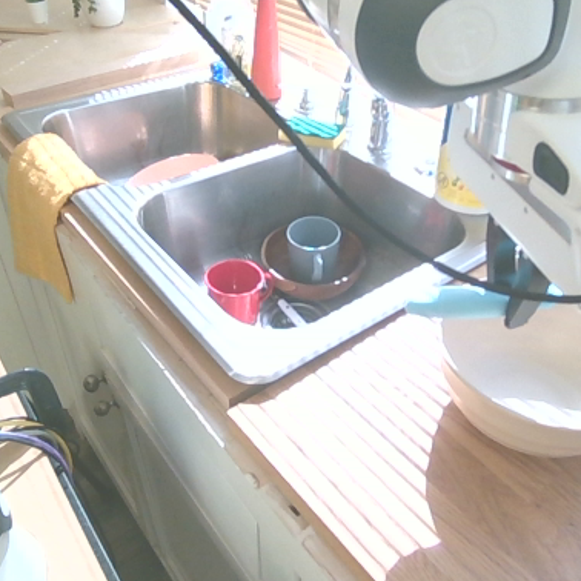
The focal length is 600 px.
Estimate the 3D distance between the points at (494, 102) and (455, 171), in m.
0.139
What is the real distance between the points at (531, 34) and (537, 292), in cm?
23.0
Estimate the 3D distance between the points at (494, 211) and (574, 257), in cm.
9.8
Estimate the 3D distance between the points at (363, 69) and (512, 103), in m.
0.104
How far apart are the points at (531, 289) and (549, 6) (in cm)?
23.1
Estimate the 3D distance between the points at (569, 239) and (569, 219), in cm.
2.3
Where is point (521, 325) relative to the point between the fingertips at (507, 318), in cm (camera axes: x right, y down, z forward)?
0.6, 0.3, -1.6
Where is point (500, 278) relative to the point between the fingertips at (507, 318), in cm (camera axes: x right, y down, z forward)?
-1.4, -3.5, -2.1
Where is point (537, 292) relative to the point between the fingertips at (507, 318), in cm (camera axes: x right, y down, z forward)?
0.6, -2.5, -4.7
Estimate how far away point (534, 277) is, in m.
0.450
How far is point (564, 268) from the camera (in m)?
0.380
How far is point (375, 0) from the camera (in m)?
0.291
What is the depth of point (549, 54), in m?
0.309
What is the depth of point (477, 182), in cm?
47.3
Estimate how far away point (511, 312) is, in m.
0.482
